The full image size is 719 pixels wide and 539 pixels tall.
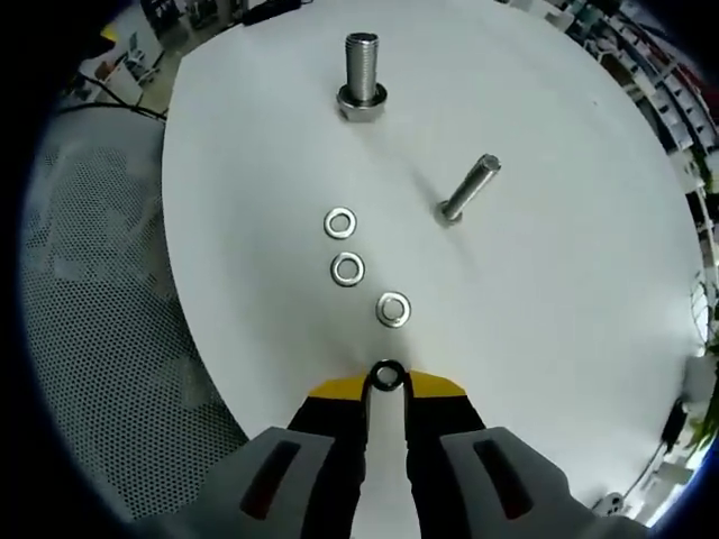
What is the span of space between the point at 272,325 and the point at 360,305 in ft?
0.17

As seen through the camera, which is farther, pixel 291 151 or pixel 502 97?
pixel 502 97

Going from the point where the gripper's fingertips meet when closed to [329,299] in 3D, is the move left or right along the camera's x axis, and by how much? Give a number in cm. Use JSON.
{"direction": "left", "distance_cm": 3.8}

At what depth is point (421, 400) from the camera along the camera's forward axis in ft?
0.27

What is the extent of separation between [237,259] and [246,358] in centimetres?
6.1

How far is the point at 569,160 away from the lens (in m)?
0.16

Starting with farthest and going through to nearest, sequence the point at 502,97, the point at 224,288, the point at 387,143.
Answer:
the point at 502,97
the point at 387,143
the point at 224,288

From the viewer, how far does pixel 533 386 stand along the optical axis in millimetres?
125

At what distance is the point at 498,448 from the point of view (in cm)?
4.8

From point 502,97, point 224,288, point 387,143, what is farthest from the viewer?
point 502,97

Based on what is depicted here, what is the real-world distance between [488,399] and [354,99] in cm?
21.7

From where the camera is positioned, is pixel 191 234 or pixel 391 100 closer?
pixel 191 234

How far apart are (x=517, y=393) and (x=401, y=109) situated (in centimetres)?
22.3

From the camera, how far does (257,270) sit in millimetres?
129

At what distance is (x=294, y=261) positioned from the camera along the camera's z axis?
0.13 metres

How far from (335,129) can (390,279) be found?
113mm

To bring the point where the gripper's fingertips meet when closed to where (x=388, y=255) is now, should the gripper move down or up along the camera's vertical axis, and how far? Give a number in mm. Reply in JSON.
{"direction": "up", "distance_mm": 63}

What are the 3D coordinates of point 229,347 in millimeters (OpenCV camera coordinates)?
(-91, 48, 121)

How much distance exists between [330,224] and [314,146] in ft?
0.20

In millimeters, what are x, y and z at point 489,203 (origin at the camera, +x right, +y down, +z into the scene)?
(75, -44, 144)

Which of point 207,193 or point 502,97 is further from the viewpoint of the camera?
point 502,97

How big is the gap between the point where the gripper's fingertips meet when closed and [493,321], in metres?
0.06

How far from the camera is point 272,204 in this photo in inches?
5.37

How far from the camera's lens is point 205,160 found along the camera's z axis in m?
0.14

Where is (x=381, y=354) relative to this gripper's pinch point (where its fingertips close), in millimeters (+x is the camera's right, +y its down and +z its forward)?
(-9, -9, -2)

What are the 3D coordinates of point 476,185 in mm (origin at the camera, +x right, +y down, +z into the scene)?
(45, -38, 96)

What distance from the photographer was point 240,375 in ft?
0.39
